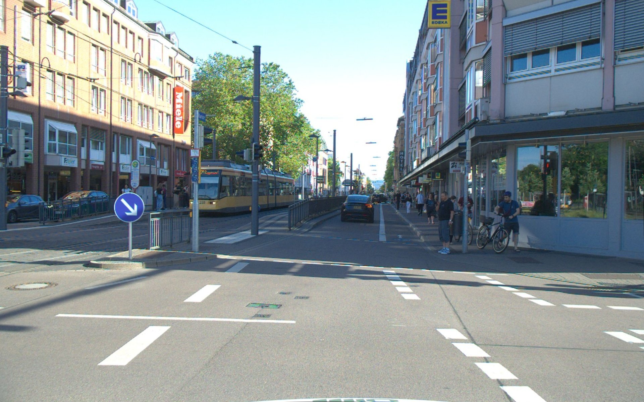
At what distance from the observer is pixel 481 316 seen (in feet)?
23.8

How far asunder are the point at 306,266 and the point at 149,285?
385 centimetres

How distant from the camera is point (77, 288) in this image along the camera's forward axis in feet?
28.2

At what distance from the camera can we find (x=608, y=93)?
14.5 metres

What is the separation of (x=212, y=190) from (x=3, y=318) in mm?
26773

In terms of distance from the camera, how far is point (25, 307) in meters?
7.31

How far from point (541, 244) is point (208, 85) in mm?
64169

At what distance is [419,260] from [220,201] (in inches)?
840

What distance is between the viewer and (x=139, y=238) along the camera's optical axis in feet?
57.0

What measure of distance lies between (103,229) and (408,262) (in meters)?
13.4

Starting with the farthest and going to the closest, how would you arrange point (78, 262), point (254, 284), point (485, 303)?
point (78, 262) > point (254, 284) > point (485, 303)

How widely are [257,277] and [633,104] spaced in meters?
10.8

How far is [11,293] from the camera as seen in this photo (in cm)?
807

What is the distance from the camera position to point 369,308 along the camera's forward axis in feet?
25.1

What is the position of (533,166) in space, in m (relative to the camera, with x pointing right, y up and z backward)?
(10.11, 1.46, -26.49)

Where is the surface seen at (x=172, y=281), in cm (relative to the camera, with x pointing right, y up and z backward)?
(-275, -142, -962)

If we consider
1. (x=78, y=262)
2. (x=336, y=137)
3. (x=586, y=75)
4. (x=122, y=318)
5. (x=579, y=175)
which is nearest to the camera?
(x=122, y=318)

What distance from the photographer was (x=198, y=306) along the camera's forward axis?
7.60 m

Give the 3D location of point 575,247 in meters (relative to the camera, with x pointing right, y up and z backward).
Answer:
(7.25, -1.37, -15.81)

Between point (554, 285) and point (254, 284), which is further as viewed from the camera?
point (554, 285)

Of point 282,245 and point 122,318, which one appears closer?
point 122,318

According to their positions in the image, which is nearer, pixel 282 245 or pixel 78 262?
pixel 78 262

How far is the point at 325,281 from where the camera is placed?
9.77 m
